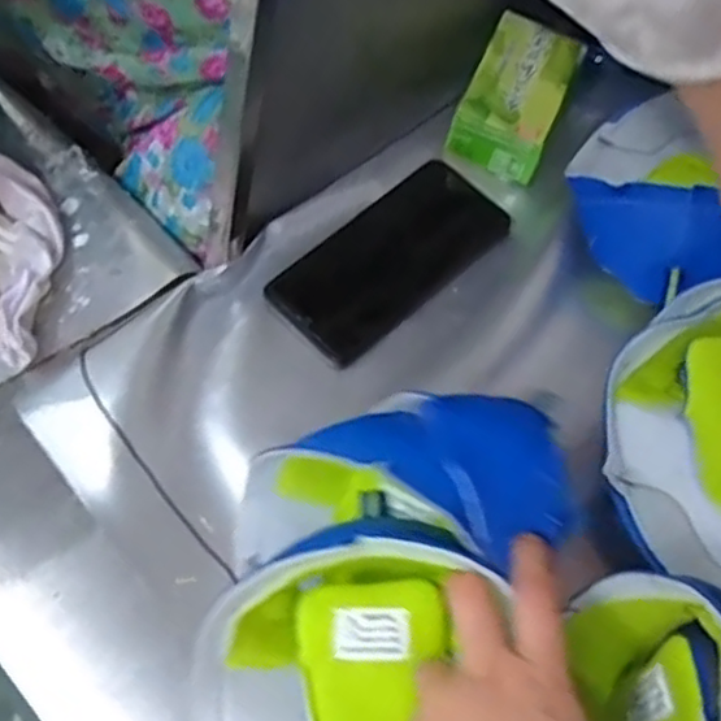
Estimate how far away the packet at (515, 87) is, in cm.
58.8
